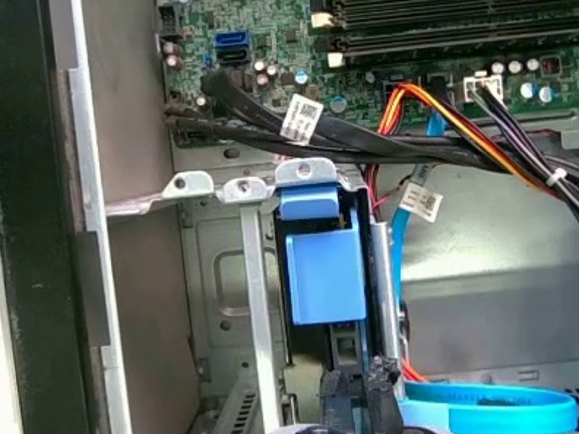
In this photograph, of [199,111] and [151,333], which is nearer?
[151,333]

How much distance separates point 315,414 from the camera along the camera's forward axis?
0.176 meters

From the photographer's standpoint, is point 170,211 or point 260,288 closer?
point 260,288

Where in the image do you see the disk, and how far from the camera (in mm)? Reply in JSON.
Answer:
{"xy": [325, 265], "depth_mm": 169}

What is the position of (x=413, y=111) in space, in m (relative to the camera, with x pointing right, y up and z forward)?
(0.064, 0.055, 0.295)

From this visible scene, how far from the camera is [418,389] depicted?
0.588 feet

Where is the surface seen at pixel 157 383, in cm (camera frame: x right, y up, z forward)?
(-5.7, -7.1, 25.8)

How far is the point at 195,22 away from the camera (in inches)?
11.86

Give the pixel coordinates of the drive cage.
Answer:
(237, 297)

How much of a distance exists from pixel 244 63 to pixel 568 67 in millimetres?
170

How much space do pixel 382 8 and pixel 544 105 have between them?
0.327 ft

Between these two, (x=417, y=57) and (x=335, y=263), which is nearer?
(x=335, y=263)

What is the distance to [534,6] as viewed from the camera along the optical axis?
0.915 ft

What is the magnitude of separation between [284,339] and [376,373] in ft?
0.094

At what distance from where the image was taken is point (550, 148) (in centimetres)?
30.3

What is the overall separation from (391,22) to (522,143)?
92 mm

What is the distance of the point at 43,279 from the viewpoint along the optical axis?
0.157 meters

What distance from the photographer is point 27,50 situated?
0.150 m

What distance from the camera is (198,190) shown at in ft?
0.551
